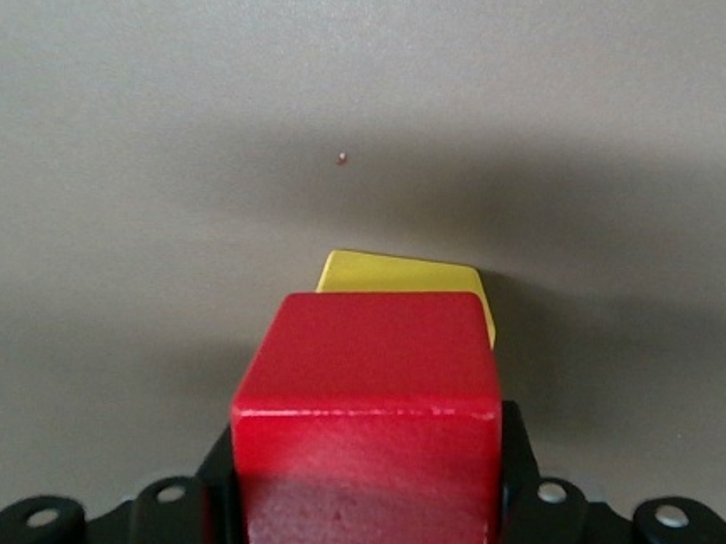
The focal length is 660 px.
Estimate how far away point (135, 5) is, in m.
0.197
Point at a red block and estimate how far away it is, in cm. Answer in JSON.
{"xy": [368, 405], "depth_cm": 12.0}
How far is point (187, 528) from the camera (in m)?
0.105
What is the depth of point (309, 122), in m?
0.206
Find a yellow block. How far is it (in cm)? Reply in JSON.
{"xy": [349, 270], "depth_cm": 20.2}
